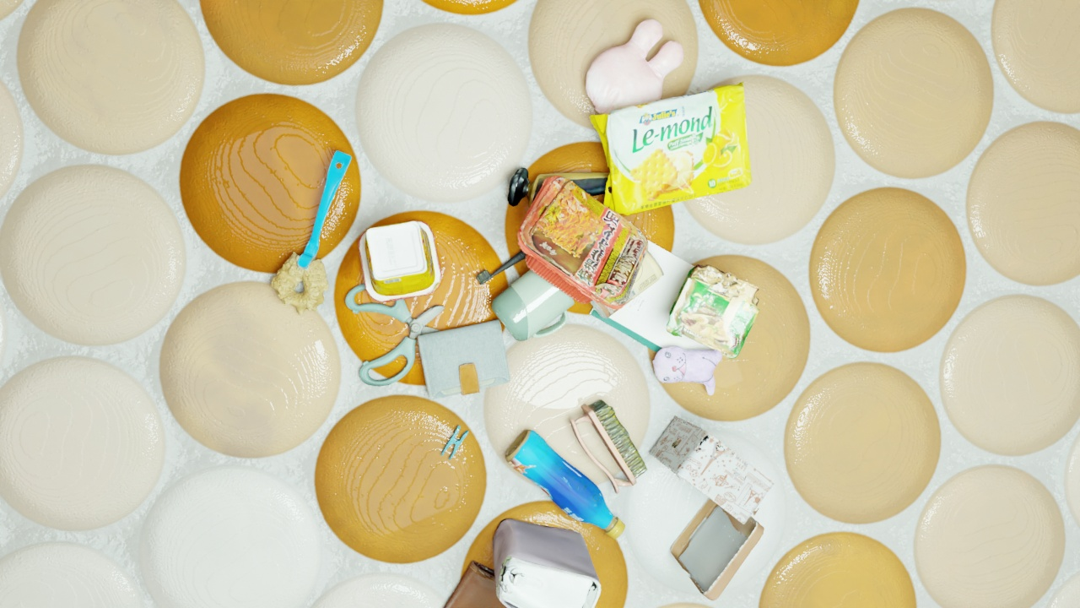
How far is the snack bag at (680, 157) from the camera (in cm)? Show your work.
Edges: (608, 166), (746, 135)
Physical span ≈ 21.5 cm
Span in the image = √((746 − 608)² + (166 − 135)²) = 141 px
Focal length ≈ 770 px
Depth = focal length × physical span / span in the image = 770 × 21.5 / 141 = 117.4 cm
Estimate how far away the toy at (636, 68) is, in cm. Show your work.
Edges: (594, 110), (679, 43)
Physical span ≈ 16.6 cm
Span in the image = √((679 − 594)² + (110 − 43)²) = 108 px
Depth = focal length × physical span / span in the image = 770 × 16.6 / 108 = 118.4 cm
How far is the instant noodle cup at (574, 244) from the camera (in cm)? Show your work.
Edges: (527, 209), (634, 282)
Physical span ≈ 18.8 cm
Span in the image = √((634 − 527)² + (282 − 209)²) = 130 px
Depth = focal length × physical span / span in the image = 770 × 18.8 / 130 = 111.4 cm
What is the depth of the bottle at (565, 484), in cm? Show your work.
Edges: (516, 439), (621, 532)
Physical span ≈ 22.0 cm
Span in the image = √((621 − 516)² + (532 − 439)²) = 140 px
Depth = focal length × physical span / span in the image = 770 × 22.0 / 140 = 121.0 cm
